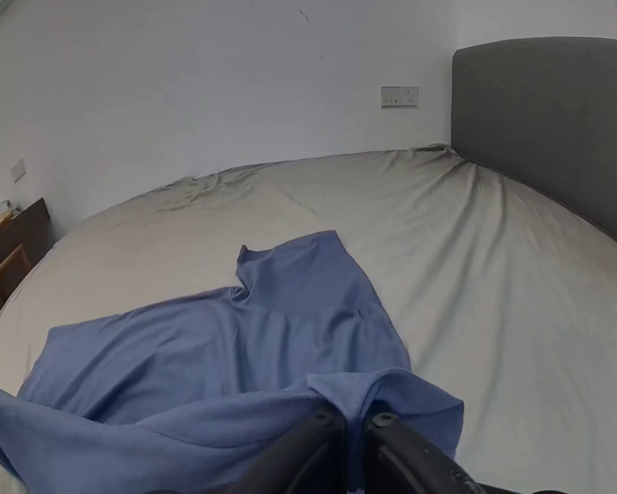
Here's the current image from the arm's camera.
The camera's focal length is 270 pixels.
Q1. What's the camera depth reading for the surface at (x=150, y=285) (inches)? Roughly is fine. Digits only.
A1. 18

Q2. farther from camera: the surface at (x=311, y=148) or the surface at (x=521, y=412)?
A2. surface at (x=311, y=148)

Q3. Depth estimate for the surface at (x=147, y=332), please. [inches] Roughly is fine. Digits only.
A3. 14

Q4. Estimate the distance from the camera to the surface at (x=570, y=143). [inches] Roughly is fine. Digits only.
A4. 17

